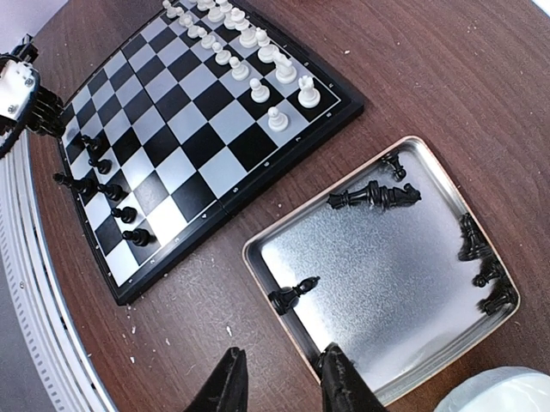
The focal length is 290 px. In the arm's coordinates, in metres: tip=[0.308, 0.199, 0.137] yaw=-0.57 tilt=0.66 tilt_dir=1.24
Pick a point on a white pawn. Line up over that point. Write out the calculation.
White pawn: pixel (260, 92)
Where the gripper would land: (314, 311)
Error right in the picture ≈ -0.034 m
Error up in the picture ≈ 0.174 m
Picture right, in the arm's axes = (cos(yaw), sin(yaw)) = (cos(-0.57), sin(-0.57)) = (0.842, -0.540)
Picture up, in the arm's axes = (-sin(yaw), cos(yaw)) = (0.540, 0.842)
Move = error right × picture right + error up × picture up = -0.034 × (0.842, -0.540) + 0.174 × (0.540, 0.842) = (0.065, 0.165) m
Goal = tip + move = (0.308, 0.199) + (0.065, 0.165) = (0.373, 0.364) m
Length of the move = √(0.065² + 0.165²) = 0.177 m
Lined up to begin with (within 0.02 m)? 0.177 ≥ 0.02, so no
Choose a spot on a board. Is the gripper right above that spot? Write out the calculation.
Board: pixel (193, 150)
Where the gripper would land: (314, 311)
Error right in the picture ≈ -0.097 m
Error up in the picture ≈ 0.133 m
Picture right, in the arm's axes = (cos(yaw), sin(yaw)) = (cos(-0.57), sin(-0.57)) = (0.842, -0.540)
Picture up, in the arm's axes = (-sin(yaw), cos(yaw)) = (0.540, 0.842)
Move = error right × picture right + error up × picture up = -0.097 × (0.842, -0.540) + 0.133 × (0.540, 0.842) = (-0.010, 0.164) m
Goal = tip + move = (0.308, 0.199) + (-0.010, 0.164) = (0.298, 0.363) m
Length of the move = √((-0.010)² + 0.164²) = 0.164 m
Lined up (within 0.02 m)? 0.164 ≥ 0.02, so no
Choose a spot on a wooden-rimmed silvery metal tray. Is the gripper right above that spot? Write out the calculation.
Wooden-rimmed silvery metal tray: pixel (396, 298)
Where the gripper would land: (314, 311)
Error right in the picture ≈ 0.064 m
Error up in the picture ≈ 0.007 m
Picture right, in the arm's axes = (cos(yaw), sin(yaw)) = (cos(-0.57), sin(-0.57)) = (0.842, -0.540)
Picture up, in the arm's axes = (-sin(yaw), cos(yaw)) = (0.540, 0.842)
Move = error right × picture right + error up × picture up = 0.064 × (0.842, -0.540) + 0.007 × (0.540, 0.842) = (0.058, -0.029) m
Goal = tip + move = (0.308, 0.199) + (0.058, -0.029) = (0.366, 0.170) m
Length of the move = √(0.058² + (-0.029)²) = 0.065 m
Lined up (within 0.02 m)? 0.065 ≥ 0.02, so no
